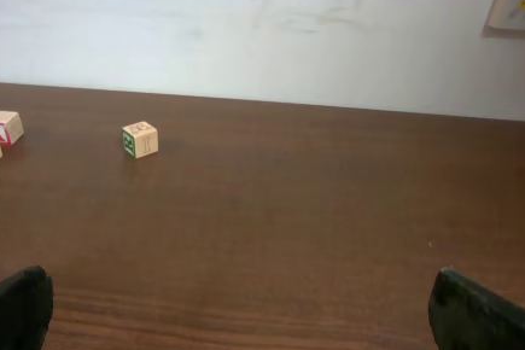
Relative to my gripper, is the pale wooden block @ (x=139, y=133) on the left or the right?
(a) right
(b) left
b
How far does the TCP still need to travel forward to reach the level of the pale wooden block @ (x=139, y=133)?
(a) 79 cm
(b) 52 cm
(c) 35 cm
c
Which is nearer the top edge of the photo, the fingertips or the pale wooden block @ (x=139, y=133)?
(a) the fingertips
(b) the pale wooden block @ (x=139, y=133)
b
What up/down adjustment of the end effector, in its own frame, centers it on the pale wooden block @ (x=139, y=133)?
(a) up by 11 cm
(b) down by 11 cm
b
